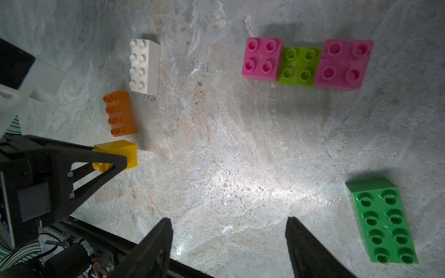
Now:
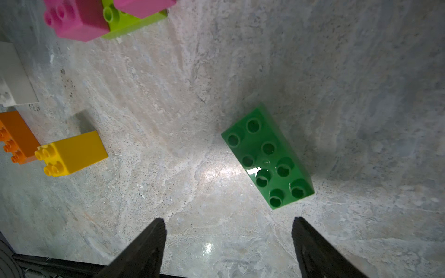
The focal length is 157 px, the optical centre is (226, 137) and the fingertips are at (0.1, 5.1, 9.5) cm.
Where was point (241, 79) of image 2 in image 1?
[374, 155]
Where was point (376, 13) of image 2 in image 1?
out of view
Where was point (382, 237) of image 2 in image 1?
out of view
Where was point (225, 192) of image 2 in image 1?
[314, 229]
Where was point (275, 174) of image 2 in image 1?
[390, 238]
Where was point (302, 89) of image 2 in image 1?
[425, 181]
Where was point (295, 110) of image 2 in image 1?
[412, 193]
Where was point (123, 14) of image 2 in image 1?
[302, 79]
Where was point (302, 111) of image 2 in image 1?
[418, 196]
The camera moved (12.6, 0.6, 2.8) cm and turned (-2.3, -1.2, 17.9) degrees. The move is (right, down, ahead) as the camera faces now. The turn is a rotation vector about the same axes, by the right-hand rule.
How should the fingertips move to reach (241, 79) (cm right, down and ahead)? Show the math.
In image 1: (374, 155)
Lens distortion: small
Corrected for the turn = (374, 155) rotated by (2.3, 1.2, -17.9) degrees = (378, 101)
Disparity in x = 378 − 241 = 137 px
Pixels from centre = 378 − 226 = 152 px
Depth = (focal length × move right − pixels from centre × move ahead) / disparity = (157 × 12.6 − 152 × 2.8) / 137 = (1978.2 − 425.6) / 137 = 1552.6 / 137 = 11.3 cm
Right of the camera ≈ 1.1 cm
Down from the camera ≈ -3.9 cm
Offset = (right, down, depth) − fingertips = (1.1, -3.9, 11.3) − (0.1, 5.1, 9.5) = (1.0, -9.0, 1.8) cm
Between the fingers? no
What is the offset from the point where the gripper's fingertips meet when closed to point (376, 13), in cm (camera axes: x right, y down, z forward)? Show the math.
In image 1: out of view, so can't triangulate
Depth by eye ≈ 8.3 cm
Right of the camera ≈ 8.0 cm
Down from the camera ≈ -6.2 cm
Offset = (right, down, depth) − fingertips = (8.0, -6.2, 8.3) − (0.1, 5.1, 9.5) = (7.9, -11.3, -1.2) cm
Between the fingers? no
